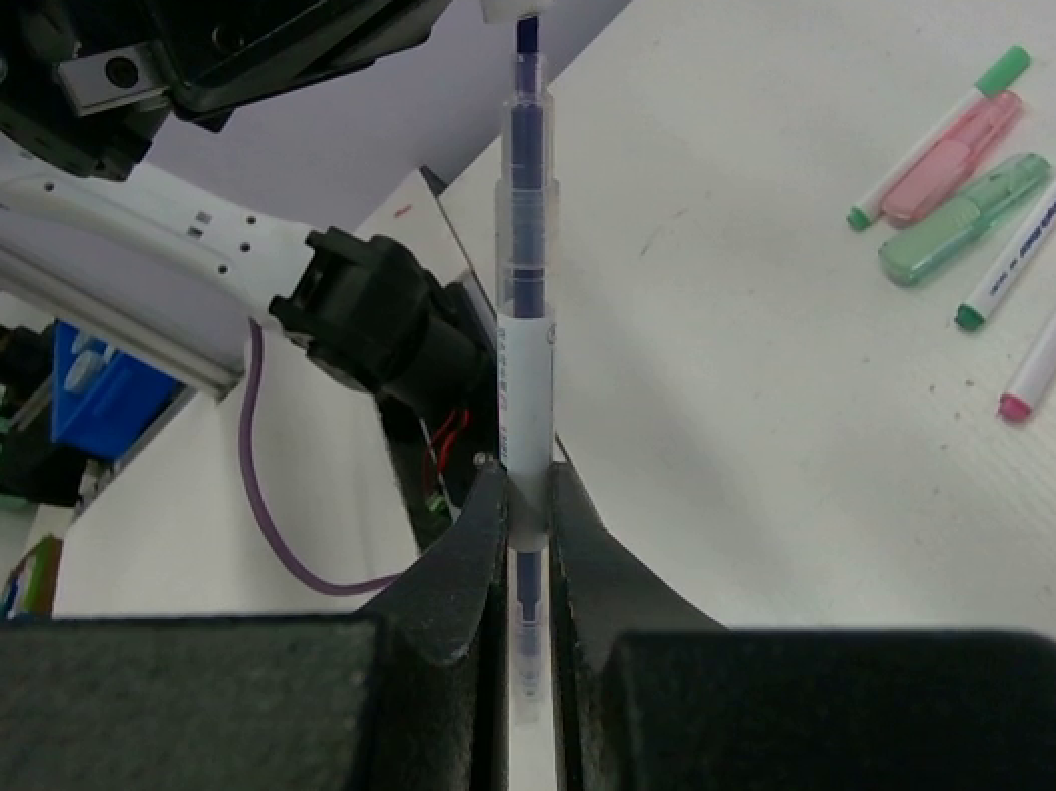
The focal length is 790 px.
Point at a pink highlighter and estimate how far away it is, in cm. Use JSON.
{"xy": [950, 163], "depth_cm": 39.8}
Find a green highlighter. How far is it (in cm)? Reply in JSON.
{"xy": [972, 213], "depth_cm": 37.8}
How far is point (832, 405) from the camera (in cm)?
38.9
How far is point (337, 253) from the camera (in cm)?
46.9
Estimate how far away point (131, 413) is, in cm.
102.5
